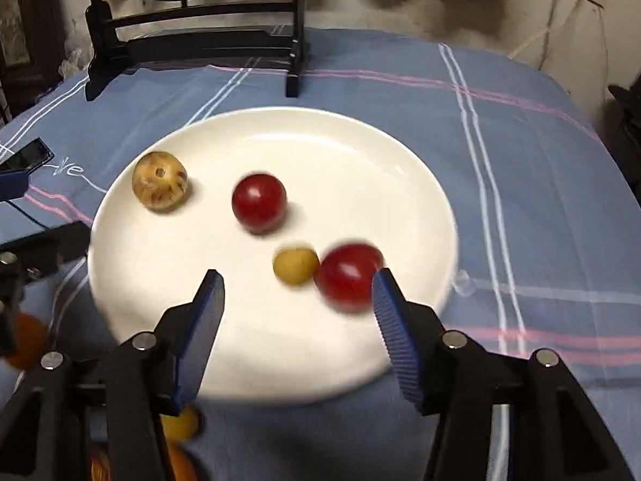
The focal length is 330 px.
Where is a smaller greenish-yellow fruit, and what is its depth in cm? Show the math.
Location: (294, 265)
Edges: (296, 246), (296, 285)
Apparent size = 285 − 246 = 39 px
Real size ≈ 2.4 cm
Depth = focal length × real size / apparent size = 330 × 2.4 / 39 = 20.3 cm
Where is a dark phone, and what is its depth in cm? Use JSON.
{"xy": [36, 153], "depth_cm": 33.0}
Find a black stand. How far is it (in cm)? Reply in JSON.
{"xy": [117, 55], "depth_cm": 47.4}
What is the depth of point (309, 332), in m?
0.183
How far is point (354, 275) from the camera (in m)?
0.171
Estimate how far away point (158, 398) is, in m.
0.060
